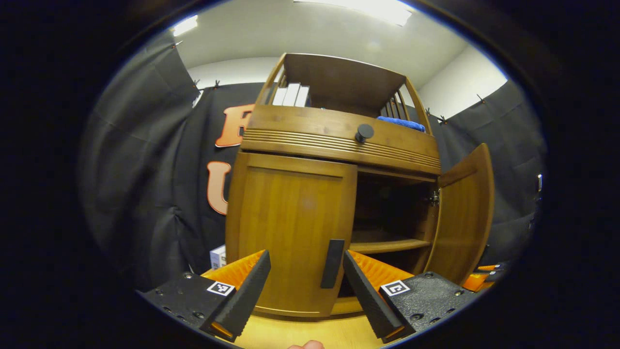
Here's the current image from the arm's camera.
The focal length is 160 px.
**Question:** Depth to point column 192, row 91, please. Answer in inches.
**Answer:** 29.4 inches.

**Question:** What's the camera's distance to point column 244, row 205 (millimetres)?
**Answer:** 313 millimetres.

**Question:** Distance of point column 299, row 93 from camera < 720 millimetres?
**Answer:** Yes.

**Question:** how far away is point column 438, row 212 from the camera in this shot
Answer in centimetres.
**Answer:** 31.3 centimetres.

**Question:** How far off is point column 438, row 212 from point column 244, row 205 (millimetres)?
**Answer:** 505 millimetres.

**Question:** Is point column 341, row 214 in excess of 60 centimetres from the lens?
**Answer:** No.

